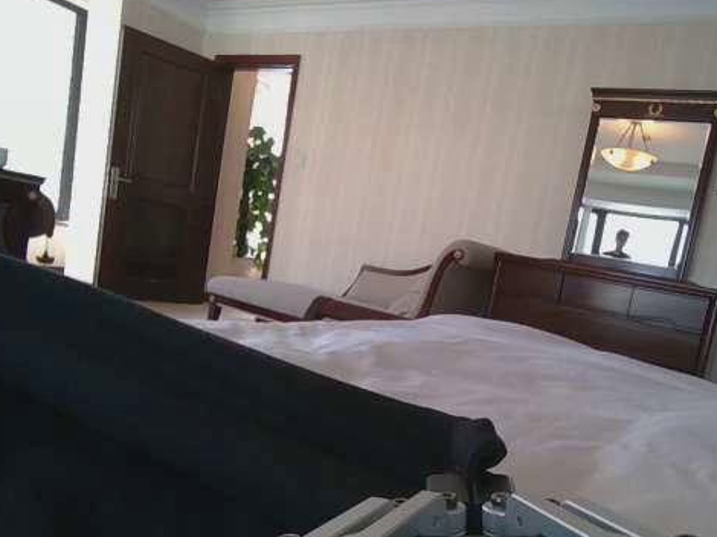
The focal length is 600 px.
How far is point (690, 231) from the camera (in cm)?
314.8
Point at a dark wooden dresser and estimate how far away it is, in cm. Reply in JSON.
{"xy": [649, 319], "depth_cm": 285.6}
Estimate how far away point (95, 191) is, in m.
4.492
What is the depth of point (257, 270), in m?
5.342
